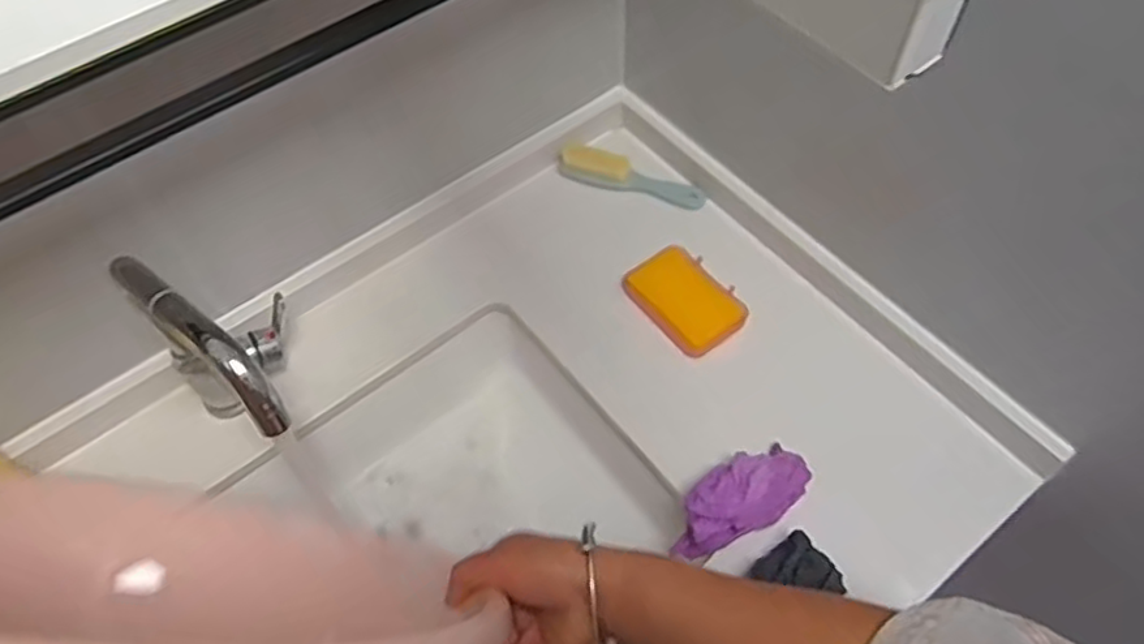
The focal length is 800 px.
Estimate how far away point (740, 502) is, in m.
0.637
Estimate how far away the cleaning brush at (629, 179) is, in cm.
88.4
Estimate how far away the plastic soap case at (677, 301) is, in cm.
78.7
